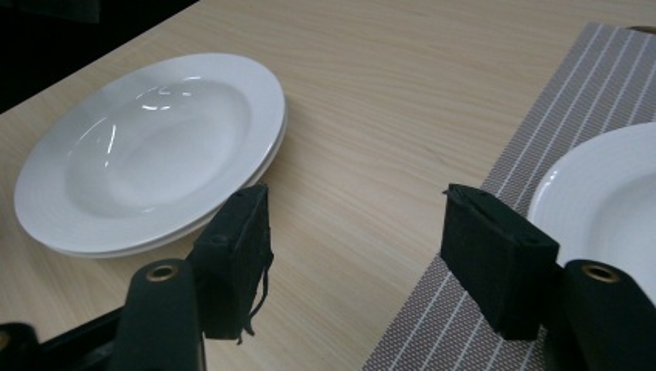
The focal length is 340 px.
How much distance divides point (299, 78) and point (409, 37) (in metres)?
0.130

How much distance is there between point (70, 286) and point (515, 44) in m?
0.437

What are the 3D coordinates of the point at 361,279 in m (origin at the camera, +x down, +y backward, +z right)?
(0.058, -0.209, 0.021)

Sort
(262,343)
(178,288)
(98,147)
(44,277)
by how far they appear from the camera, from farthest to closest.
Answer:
(98,147) > (44,277) > (262,343) > (178,288)

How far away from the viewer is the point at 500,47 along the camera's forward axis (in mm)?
334

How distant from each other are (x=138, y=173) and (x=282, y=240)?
0.467 ft

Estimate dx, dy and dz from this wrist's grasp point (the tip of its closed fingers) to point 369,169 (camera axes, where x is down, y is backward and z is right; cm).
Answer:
(-1.9, -14.9, 2.3)

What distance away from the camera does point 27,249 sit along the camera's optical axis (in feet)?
0.860

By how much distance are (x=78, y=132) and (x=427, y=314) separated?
307 millimetres

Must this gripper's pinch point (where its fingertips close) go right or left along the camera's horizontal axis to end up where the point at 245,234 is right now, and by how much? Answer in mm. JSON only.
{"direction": "left", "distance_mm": 27}

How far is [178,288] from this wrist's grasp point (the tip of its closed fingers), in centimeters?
6.4

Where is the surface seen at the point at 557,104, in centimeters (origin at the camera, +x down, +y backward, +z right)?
(-6.6, -27.4, 18.9)

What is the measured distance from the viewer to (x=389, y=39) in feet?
1.223

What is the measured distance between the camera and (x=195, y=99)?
0.317 meters

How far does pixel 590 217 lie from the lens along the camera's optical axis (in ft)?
0.592

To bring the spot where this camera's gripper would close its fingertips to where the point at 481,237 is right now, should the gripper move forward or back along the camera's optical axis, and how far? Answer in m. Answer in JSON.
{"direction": "back", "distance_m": 0.033}

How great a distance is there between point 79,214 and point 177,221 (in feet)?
0.260

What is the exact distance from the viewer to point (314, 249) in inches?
8.90

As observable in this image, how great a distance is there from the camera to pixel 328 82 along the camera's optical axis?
1.115ft

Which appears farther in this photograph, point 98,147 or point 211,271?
point 98,147

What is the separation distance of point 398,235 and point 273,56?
26.8cm

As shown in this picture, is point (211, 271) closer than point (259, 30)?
Yes

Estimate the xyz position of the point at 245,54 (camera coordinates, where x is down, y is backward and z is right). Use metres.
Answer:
(-0.155, -0.399, -0.098)

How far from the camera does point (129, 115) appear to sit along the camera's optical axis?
0.307 m

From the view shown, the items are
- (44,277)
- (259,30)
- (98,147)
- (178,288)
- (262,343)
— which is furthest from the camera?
(259,30)

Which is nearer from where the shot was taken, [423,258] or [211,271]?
[211,271]

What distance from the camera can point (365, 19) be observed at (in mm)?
408
